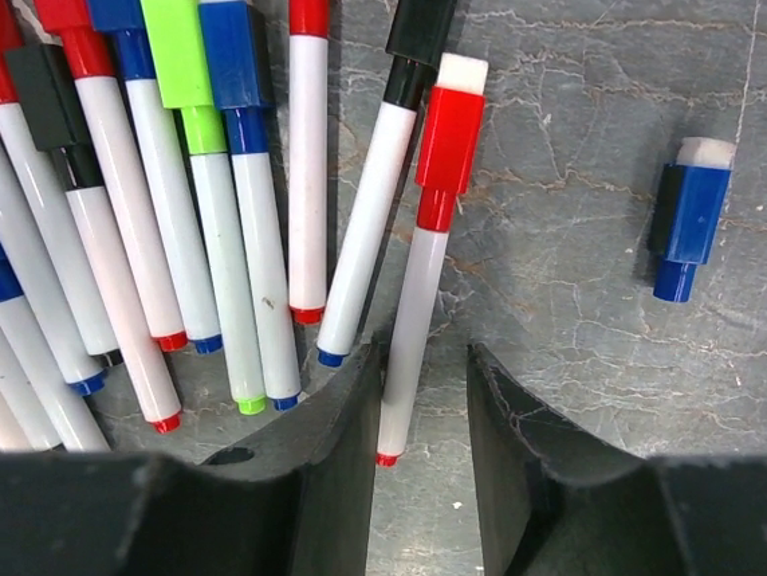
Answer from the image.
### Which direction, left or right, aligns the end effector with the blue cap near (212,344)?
Left, I think.

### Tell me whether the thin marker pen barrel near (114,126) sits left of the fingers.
Yes

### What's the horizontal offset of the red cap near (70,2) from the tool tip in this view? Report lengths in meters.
0.079 m to the left.

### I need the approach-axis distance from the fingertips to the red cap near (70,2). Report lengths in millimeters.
46 mm forward.

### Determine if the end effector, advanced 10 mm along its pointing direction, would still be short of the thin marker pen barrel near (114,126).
Yes

